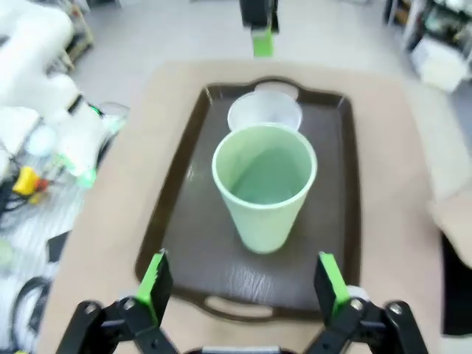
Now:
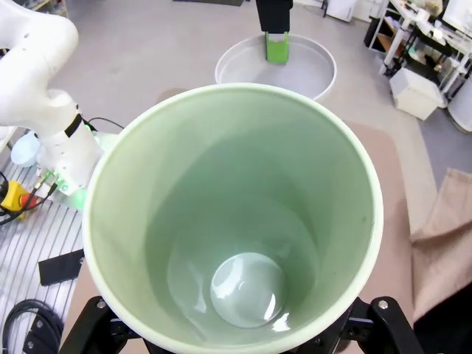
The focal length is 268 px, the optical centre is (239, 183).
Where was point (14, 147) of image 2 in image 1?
[31, 139]
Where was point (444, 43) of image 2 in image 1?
[457, 11]
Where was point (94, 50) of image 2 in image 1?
[115, 56]
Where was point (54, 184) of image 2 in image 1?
[63, 166]
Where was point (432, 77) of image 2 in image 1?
[454, 45]
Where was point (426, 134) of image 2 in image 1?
[455, 107]
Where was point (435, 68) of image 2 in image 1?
[455, 37]
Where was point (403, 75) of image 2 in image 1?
[423, 45]
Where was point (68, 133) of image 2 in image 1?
[70, 112]
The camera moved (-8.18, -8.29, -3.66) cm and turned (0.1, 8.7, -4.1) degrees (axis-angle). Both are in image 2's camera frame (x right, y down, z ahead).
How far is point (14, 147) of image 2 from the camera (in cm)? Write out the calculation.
In image 1: (31, 139)
Lens distortion: too large to triangulate
Depth ~ 58.8 cm
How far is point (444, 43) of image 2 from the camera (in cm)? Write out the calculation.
In image 1: (457, 11)
Lens distortion: too large to triangulate
Depth ~ 155.0 cm
